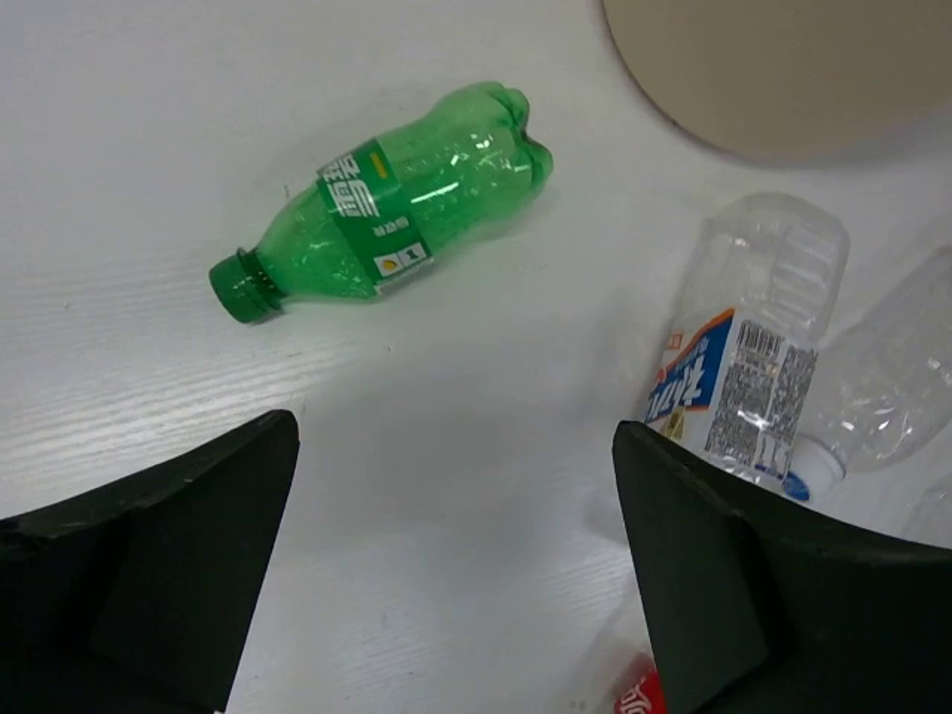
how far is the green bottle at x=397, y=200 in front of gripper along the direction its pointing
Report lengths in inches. roughly 4.6 in
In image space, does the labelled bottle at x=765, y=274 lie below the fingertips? no
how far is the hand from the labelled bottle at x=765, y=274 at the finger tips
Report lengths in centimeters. roughly 20.5 cm
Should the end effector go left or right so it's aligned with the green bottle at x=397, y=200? left
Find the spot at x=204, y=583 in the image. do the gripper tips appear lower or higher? higher
